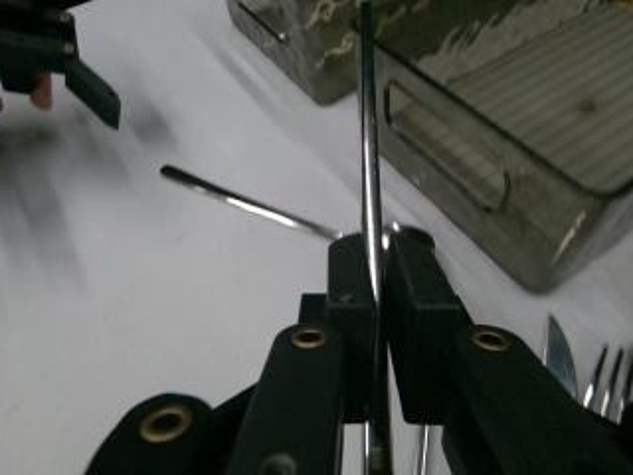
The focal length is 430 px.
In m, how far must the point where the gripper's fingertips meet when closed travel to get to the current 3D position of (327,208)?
0.139

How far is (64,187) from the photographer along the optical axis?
290mm

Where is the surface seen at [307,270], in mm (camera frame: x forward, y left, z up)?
(228, 4, -17)

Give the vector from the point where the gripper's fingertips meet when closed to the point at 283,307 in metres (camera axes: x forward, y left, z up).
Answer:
(0.105, 0.029, -0.029)

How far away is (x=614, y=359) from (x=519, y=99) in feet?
0.572

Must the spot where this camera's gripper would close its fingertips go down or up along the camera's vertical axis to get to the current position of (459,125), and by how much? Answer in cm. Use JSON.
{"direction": "up", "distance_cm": 5.4}

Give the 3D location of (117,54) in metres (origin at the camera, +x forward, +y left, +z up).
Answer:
(0.375, 0.171, 0.158)

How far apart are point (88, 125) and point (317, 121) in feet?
0.568

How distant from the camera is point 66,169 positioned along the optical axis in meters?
0.300

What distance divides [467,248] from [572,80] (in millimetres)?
160

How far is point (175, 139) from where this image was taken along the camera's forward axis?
11.92 inches

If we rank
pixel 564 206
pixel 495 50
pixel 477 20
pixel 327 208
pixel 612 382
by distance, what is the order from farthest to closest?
1. pixel 495 50
2. pixel 477 20
3. pixel 327 208
4. pixel 612 382
5. pixel 564 206

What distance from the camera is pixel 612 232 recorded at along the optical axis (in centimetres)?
18.3

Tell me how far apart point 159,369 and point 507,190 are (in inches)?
7.02

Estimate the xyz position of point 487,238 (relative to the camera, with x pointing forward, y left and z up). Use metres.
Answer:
(0.208, -0.084, -0.001)

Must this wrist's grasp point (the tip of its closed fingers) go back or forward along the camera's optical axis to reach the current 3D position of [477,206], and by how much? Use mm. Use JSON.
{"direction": "forward", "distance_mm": 90}

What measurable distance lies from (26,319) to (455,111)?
0.790 feet

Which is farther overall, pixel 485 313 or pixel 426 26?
pixel 426 26

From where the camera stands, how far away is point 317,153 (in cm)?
27.6

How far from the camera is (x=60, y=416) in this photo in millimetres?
201

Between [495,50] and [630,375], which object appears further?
[495,50]

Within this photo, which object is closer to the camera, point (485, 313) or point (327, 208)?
point (485, 313)

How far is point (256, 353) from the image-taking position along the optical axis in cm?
20.6

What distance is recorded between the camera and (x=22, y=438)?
0.198 meters

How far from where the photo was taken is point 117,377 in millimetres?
208

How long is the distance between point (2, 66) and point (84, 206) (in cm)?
8.9

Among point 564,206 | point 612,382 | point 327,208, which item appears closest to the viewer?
point 564,206
